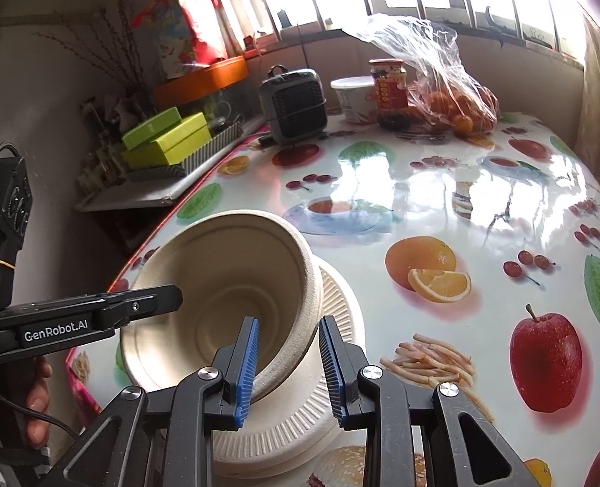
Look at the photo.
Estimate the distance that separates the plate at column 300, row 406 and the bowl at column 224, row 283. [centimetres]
Roughly 10.3 centimeters.
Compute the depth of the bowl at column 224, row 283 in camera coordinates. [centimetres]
Depth: 18.1 centimeters.
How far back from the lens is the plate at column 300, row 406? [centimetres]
Maybe 11.8 centimeters.
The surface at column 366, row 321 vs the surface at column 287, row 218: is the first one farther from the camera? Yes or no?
No
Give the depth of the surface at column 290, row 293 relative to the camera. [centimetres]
I'd say 15.1 centimeters.
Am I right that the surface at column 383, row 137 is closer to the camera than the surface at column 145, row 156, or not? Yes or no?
Yes
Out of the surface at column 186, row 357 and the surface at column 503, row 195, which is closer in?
Looks like the surface at column 186, row 357.
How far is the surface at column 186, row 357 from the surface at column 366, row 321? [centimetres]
13.2 centimeters or so.
